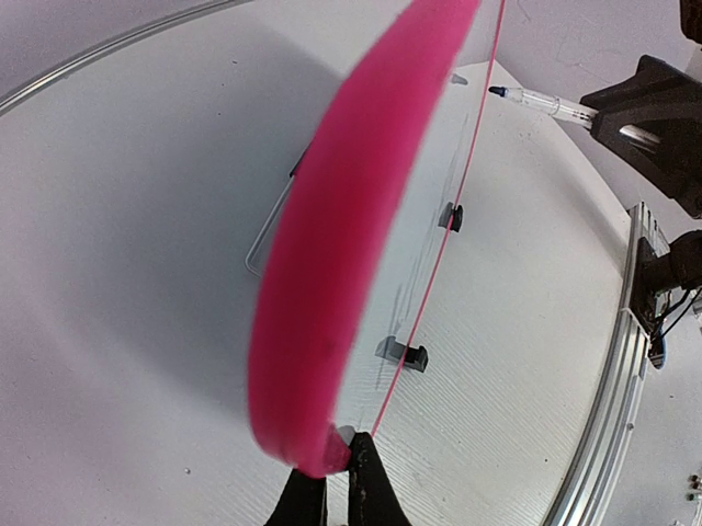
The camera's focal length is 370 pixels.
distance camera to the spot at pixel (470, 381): 32.6 cm.
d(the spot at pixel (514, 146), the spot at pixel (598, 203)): 21.6 cm.
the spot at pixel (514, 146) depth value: 50.1 cm.
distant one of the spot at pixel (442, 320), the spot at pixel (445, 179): The spot at pixel (445, 179).
